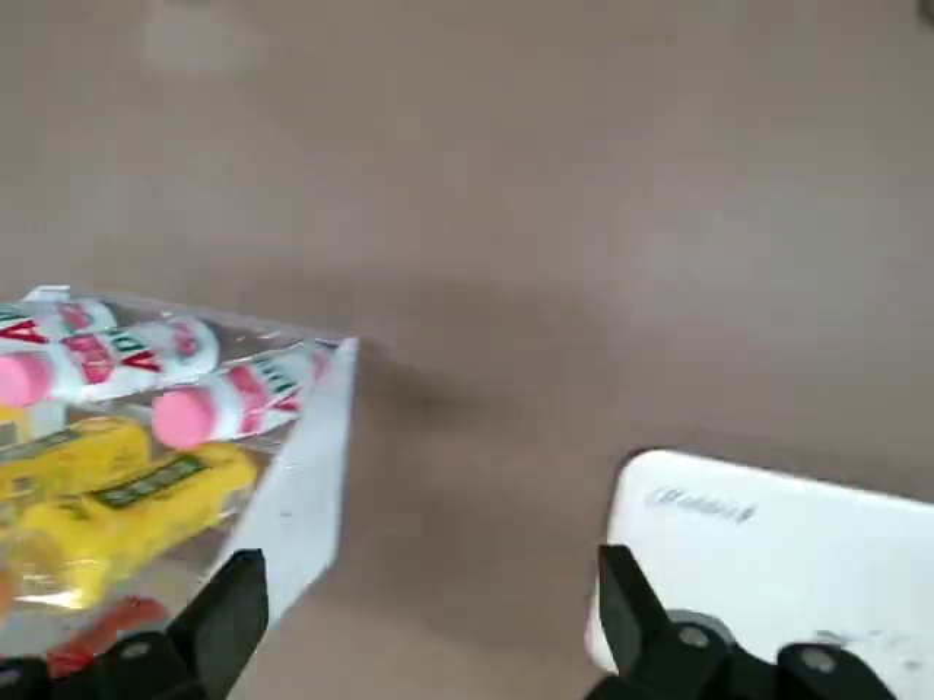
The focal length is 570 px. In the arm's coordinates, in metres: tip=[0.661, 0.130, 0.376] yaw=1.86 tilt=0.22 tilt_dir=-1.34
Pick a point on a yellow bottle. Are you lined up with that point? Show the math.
Yellow bottle: pixel (73, 546)
Spot straight below the gripper: (550, 370)
Error right in the picture ~ -0.245 m
Error up in the picture ~ -0.069 m
Picture right, in the arm's axes = (cos(yaw), sin(yaw)) = (cos(1.86), sin(1.86)) = (-0.285, 0.958)
Picture up, in the arm's axes = (-sin(yaw), cos(yaw)) = (-0.958, -0.285)
Move = error right * picture right + error up * picture up = -0.245 * (-0.285, 0.958) + (-0.069) * (-0.958, -0.285) = (0.136, -0.215) m
Goal = tip + move = (0.661, 0.130) + (0.136, -0.215) = (0.797, -0.085) m
Distance to move = sqrt(0.136**2 + (-0.215)**2) = 0.254 m
Lined up (within 0.02 m)? 0.254 >= 0.02, so no
